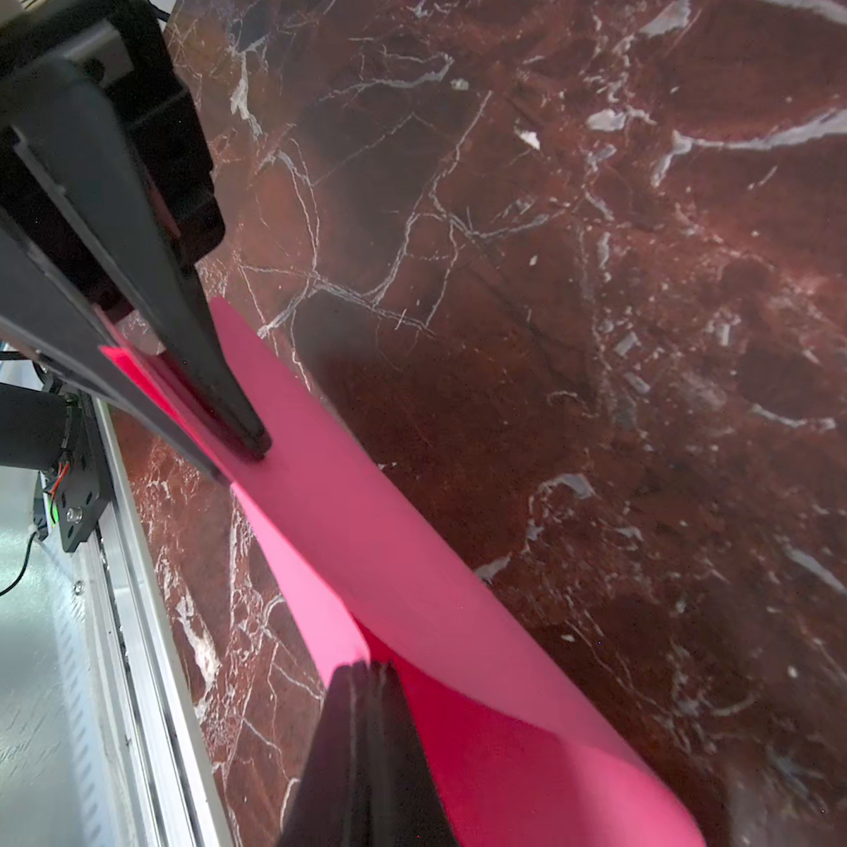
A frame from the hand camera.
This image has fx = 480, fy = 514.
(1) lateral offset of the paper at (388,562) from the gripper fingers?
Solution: Right by 0.6 cm.
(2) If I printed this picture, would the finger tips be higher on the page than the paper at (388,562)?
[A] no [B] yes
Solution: A
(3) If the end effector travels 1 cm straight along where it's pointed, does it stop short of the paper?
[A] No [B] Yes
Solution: B
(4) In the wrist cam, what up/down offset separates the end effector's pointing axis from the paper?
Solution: Up by 1.0 cm.
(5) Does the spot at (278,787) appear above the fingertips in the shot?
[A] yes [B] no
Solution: B
